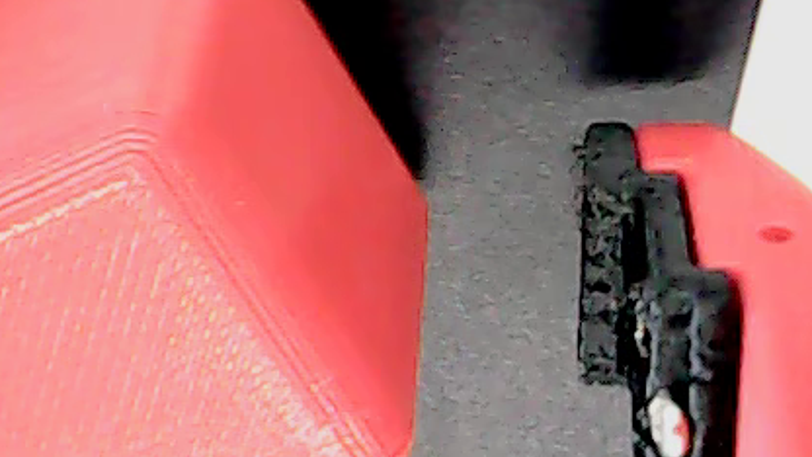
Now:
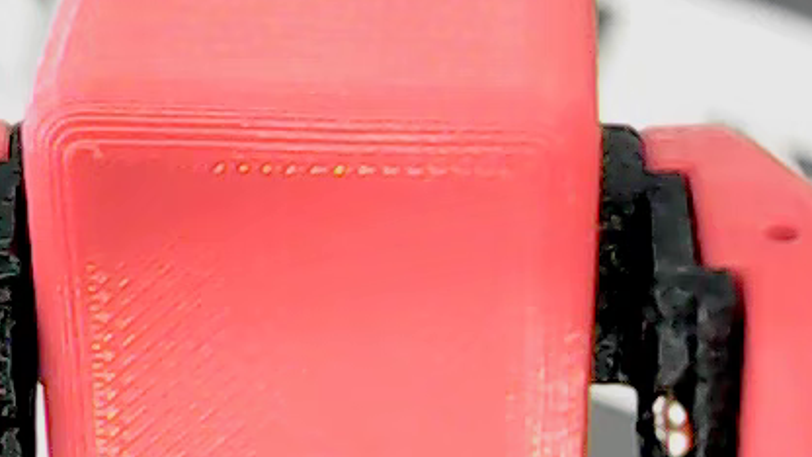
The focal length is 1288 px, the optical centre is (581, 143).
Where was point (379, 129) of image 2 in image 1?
moved
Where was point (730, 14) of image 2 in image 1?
out of view
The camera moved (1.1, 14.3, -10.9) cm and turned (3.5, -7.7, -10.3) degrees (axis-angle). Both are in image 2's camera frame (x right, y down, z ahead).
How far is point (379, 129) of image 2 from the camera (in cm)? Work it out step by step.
In image 1: it moved, so can't triangulate
Estimated depth ~ 8.8 cm
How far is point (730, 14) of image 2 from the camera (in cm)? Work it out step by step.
In image 1: out of view, so can't triangulate
Estimated depth ~ 21.0 cm
